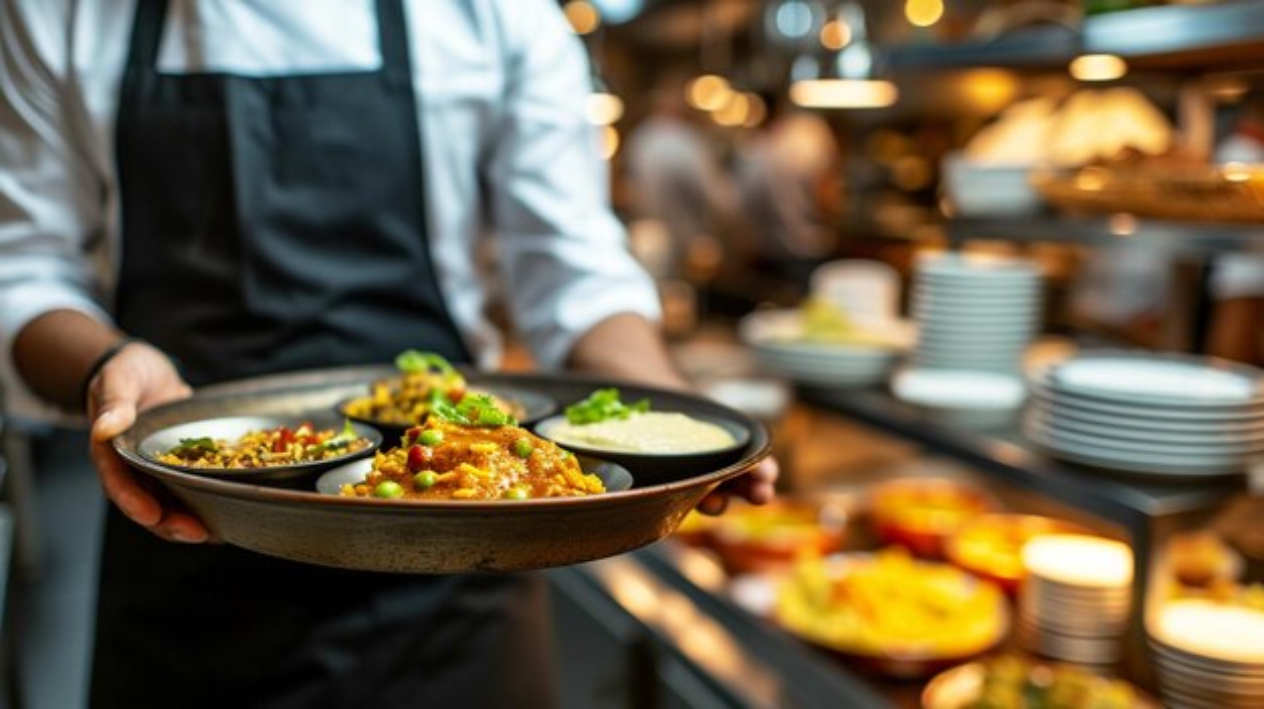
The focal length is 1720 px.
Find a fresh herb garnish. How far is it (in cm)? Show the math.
Pixel: (469, 411)
Edges: (431, 404), (515, 419)
Span in the image = sqrt((515 - 431)^2 + (419 - 404)^2) = 85 px
Real span: about 5.7 cm
Depth = focal length * real span / span in the image = 1720 * 5.7 / 85 = 115.3 cm
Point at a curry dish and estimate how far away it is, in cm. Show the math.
Pixel: (475, 465)
Edges: (344, 485), (600, 479)
Span in the image = sqrt((600 - 344)^2 + (485 - 479)^2) = 256 px
Real span: about 16.2 cm
Depth = focal length * real span / span in the image = 1720 * 16.2 / 256 = 108.8 cm
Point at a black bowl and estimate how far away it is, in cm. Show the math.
Pixel: (239, 431)
Edges: (140, 445), (380, 445)
Span in the image = 380 - 140 = 240 px
Real span: about 16.9 cm
Depth = focal length * real span / span in the image = 1720 * 16.9 / 240 = 121.1 cm
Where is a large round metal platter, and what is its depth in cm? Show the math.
Pixel: (429, 520)
Edges: (120, 453), (768, 453)
Span in the image = 768 - 120 = 648 px
Real span: about 38.5 cm
Depth = focal length * real span / span in the image = 1720 * 38.5 / 648 = 102.2 cm
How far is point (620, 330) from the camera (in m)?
1.49
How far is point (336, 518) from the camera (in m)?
1.00
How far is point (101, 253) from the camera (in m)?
1.50
